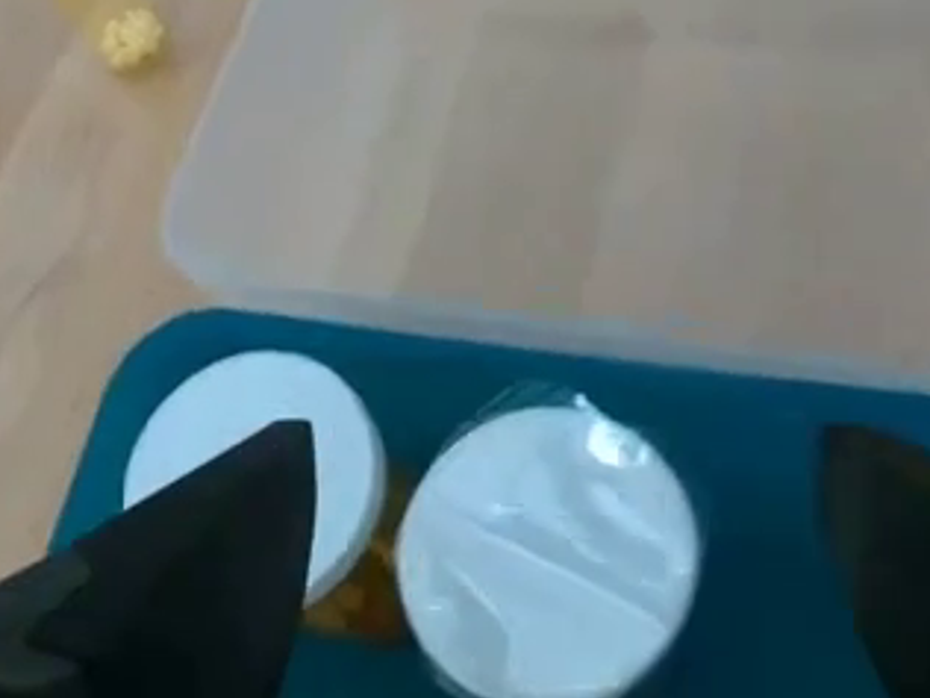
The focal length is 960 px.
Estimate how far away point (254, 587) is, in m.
0.086
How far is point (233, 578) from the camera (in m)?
0.081
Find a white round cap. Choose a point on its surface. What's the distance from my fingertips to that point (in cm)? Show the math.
Where the fingertips would meet: at (572, 466), depth ≈ 11.0 cm
White round cap: at (551, 531), depth ≈ 14.1 cm
Forward = object depth − fingertip depth = 14.1 − 11.0 = 3.1 cm
Right of the fingertips ≈ 0.0 cm
Down from the fingertips ≈ 1.5 cm
Distance = √(forward² + right² + down²) = √(3.1² + 0.0² + 1.5²) = 3.4 cm
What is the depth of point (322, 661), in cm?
20.8
